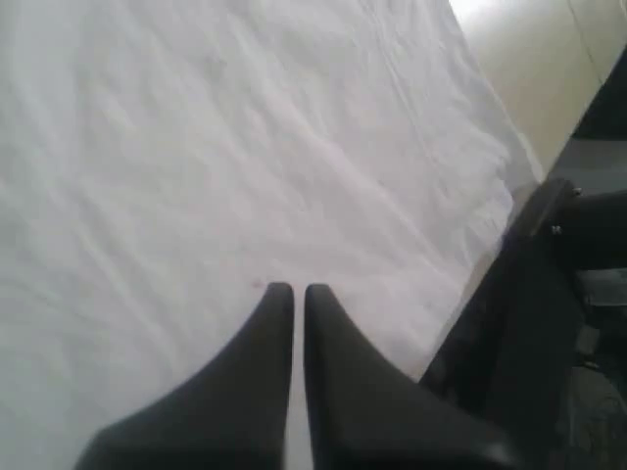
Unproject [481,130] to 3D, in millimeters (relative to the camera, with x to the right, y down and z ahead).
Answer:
(141, -69, 402)

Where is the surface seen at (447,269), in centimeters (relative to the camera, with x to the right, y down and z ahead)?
(9.3, 3.9, 32.9)

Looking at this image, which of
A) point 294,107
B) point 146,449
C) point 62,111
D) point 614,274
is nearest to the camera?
point 146,449

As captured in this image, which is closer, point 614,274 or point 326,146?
point 326,146

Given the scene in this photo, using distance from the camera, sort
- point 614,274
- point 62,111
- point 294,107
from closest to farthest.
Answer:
point 62,111
point 294,107
point 614,274

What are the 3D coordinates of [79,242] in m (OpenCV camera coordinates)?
(-0.089, 0.011, 0.186)

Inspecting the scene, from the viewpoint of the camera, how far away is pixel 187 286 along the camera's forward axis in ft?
0.688

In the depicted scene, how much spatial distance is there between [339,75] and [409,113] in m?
0.067

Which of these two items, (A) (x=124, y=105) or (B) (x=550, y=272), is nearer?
(A) (x=124, y=105)

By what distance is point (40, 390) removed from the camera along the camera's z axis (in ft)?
0.554

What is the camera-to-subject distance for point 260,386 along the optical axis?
0.250 ft

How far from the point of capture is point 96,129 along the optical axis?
198 millimetres

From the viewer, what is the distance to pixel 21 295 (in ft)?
0.560

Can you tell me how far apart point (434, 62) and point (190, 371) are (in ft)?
0.957

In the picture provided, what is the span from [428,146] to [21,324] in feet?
0.897

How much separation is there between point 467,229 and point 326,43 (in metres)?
0.168

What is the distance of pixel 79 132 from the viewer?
19.4 centimetres

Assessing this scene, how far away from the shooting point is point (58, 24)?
19.6cm

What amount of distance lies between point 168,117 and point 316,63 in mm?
108

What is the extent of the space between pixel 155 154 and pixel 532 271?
322 mm

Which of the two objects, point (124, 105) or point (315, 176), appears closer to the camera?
point (124, 105)

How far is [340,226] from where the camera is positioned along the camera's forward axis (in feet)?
0.906

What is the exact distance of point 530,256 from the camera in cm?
39.8
